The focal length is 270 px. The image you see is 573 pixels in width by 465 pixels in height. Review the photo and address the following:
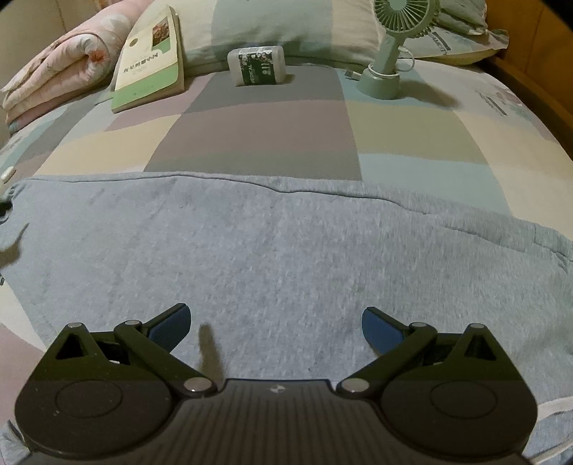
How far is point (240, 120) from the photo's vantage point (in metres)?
0.317

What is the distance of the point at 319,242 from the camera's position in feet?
0.661

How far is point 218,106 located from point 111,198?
0.674 feet

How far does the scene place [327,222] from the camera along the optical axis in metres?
0.211

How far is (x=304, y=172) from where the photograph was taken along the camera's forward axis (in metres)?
0.247

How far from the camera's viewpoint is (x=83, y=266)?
214 millimetres

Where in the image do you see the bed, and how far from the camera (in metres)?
(258,140), 0.286 metres

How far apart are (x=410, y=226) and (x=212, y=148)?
0.743 ft

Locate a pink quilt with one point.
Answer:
(61, 68)

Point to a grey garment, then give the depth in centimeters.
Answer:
(287, 265), 19.3 centimeters

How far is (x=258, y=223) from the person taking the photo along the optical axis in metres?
0.218

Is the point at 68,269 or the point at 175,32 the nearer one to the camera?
the point at 68,269

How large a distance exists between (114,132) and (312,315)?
442 mm

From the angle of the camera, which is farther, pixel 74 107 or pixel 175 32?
pixel 74 107

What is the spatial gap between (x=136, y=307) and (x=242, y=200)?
12.9 centimetres

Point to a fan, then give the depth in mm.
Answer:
[390,47], 276 mm

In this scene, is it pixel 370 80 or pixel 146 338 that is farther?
pixel 370 80

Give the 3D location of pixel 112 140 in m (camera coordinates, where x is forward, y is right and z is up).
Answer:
(0.354, -0.277, 0.177)

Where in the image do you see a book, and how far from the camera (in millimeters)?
(150, 61), 408 millimeters

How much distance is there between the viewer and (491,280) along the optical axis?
162 millimetres

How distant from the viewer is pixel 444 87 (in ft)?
1.184

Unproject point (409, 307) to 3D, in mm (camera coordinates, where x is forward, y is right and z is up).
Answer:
(163, 89, -42)
